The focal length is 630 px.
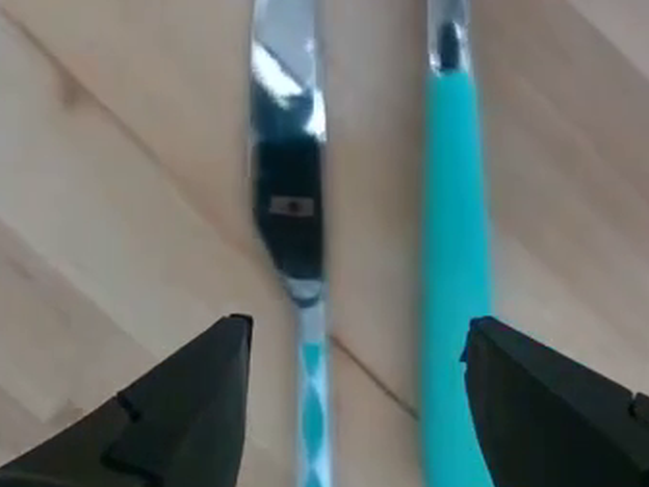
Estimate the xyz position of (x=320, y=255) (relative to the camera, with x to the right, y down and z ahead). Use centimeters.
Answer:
(-0.1, 0.3, 15.8)

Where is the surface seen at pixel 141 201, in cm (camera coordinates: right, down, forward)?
(-4.8, -1.1, 16.2)

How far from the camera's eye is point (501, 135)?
0.146m

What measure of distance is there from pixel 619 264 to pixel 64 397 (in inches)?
6.15

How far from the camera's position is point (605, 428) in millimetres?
69

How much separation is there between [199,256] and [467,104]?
0.253 feet

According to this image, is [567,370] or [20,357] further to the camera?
[20,357]

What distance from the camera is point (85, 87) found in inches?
6.18

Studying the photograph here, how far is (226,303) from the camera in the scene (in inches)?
6.57

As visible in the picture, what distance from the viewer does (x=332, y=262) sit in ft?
0.524

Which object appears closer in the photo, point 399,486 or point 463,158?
point 463,158

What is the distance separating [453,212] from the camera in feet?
0.471

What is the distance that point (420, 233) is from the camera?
15.5 centimetres

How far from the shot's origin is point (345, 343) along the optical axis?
165 mm

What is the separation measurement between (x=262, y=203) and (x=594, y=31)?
0.280 feet

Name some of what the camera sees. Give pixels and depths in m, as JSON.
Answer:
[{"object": "knife", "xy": [291, 189], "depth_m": 0.154}, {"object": "teal-handled spoon", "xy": [459, 287], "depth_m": 0.148}]

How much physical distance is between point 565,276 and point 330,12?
0.276 feet

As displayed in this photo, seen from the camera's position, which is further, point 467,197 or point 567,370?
point 467,197
